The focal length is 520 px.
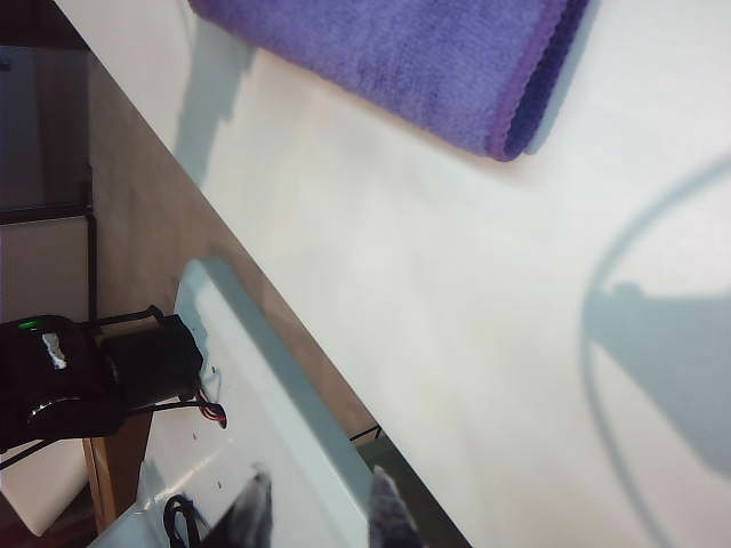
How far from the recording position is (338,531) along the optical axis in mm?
311

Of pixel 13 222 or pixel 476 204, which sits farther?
pixel 13 222

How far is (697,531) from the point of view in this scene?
15.0 cm

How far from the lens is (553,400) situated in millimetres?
181

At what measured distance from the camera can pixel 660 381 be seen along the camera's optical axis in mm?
153

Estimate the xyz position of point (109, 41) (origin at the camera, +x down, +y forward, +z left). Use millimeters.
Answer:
(-189, 427, 215)

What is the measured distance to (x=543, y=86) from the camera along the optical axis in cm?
15.7

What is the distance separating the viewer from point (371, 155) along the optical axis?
0.736 feet

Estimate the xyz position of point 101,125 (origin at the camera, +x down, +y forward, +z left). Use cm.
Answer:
(-73.4, 259.9, 134.9)

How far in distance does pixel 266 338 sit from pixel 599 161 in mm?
277

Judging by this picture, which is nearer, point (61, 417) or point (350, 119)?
point (350, 119)

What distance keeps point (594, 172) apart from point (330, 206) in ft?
0.428

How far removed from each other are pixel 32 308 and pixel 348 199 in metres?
3.641

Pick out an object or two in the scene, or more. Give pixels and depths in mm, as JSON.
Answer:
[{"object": "black motor housing", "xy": [70, 383], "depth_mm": 336}, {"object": "cloth", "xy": [400, 50], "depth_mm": 174}]

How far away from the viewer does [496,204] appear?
0.182m

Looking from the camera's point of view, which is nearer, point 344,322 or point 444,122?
point 444,122

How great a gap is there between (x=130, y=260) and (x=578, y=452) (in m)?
2.804

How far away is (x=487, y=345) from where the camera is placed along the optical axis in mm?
198
